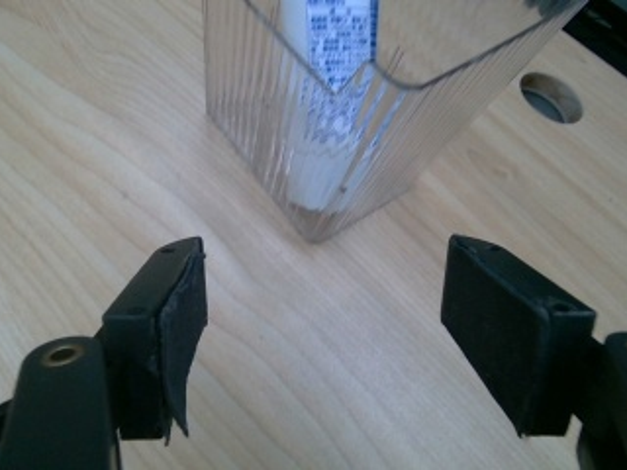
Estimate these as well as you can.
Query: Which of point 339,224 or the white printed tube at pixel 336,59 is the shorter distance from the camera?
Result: The white printed tube at pixel 336,59.
